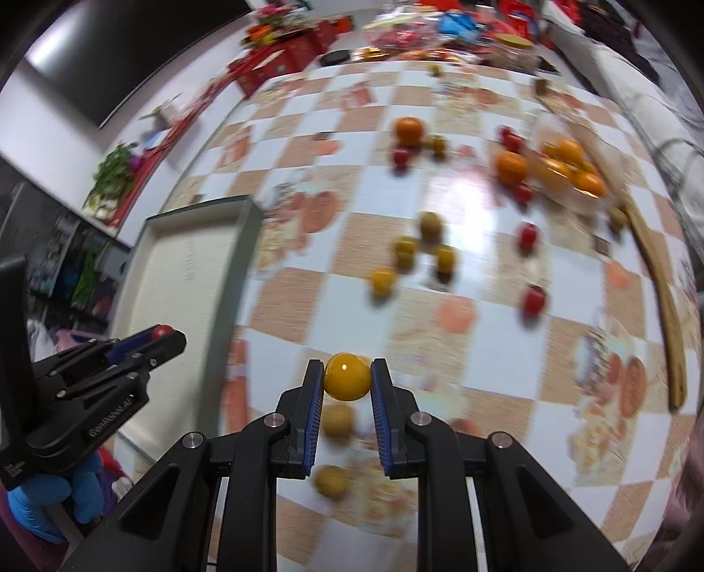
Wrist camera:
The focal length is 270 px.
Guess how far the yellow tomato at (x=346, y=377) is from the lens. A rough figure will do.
4 inches
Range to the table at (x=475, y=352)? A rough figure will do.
7 inches
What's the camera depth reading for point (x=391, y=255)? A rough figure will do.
9 inches
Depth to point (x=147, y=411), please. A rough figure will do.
10 inches
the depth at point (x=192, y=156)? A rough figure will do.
54 inches
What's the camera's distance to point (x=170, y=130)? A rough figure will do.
47 inches
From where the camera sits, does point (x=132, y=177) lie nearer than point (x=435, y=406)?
no
